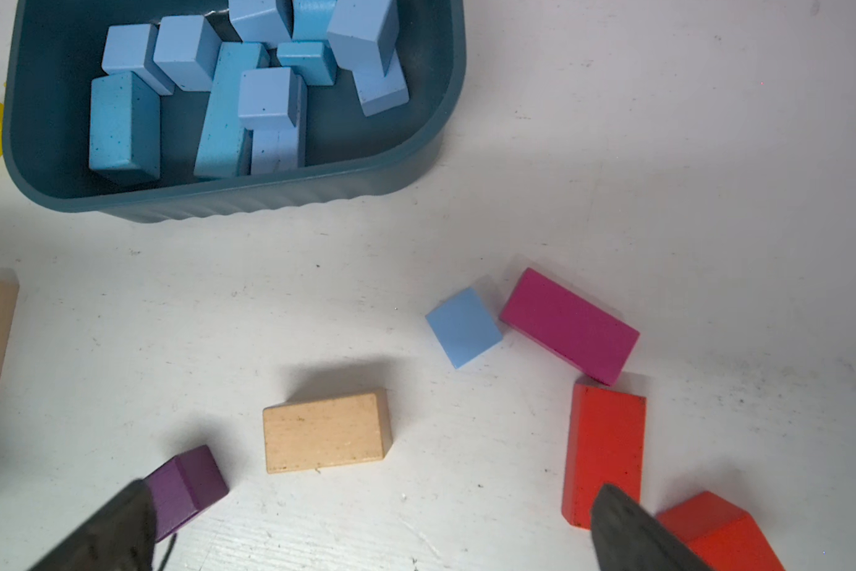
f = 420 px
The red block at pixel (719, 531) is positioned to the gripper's right.
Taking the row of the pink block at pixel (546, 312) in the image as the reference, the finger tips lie below it.
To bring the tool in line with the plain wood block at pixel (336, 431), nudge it left.
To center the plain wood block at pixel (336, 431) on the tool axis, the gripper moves 2 centimeters left and 7 centimeters down.
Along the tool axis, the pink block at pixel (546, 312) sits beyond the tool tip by 12 centimeters.
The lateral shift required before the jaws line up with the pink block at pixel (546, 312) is 9 centimeters right.
